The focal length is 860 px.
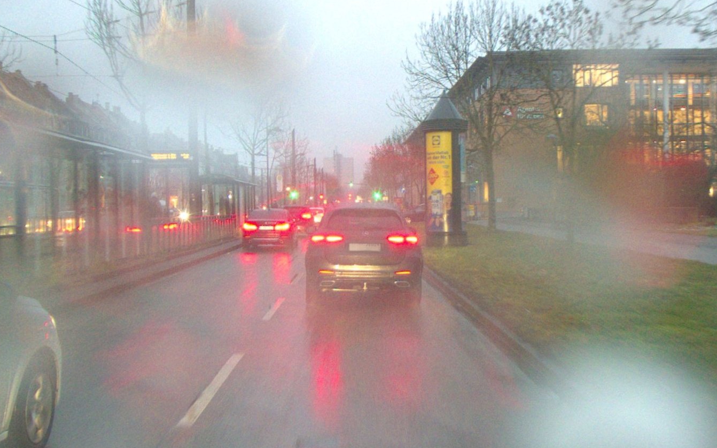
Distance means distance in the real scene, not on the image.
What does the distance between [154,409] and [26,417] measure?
1.63 m

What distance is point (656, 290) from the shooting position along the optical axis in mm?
13397

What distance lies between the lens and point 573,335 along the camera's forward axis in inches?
357

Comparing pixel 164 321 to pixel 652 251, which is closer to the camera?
pixel 164 321

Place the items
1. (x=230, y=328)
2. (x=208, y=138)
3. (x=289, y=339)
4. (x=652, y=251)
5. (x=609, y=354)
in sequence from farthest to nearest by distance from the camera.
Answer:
1. (x=208, y=138)
2. (x=652, y=251)
3. (x=289, y=339)
4. (x=230, y=328)
5. (x=609, y=354)

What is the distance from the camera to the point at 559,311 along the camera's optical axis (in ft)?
36.8

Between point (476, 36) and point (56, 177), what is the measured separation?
25839mm

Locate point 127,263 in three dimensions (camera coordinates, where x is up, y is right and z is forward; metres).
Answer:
(-0.84, -5.13, 19.53)

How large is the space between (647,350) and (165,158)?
25.0m

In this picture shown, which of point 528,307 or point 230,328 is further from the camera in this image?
point 528,307

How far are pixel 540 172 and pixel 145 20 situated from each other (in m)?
57.0

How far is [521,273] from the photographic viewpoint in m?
17.8

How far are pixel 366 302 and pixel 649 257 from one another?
9437mm

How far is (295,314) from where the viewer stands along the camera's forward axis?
12.8 meters

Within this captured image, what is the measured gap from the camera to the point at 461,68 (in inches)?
1435

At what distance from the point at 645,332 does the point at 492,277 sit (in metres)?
7.69

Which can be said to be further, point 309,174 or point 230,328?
point 309,174

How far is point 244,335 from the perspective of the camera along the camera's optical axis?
1062 centimetres

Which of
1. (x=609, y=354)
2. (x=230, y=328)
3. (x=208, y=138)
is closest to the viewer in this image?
(x=609, y=354)

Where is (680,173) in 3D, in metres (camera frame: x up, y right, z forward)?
(2.81, 18.91, 49.79)

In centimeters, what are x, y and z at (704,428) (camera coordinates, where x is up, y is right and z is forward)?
(-122, 217, 532)

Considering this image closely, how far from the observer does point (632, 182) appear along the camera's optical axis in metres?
57.6

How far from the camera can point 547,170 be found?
7651cm
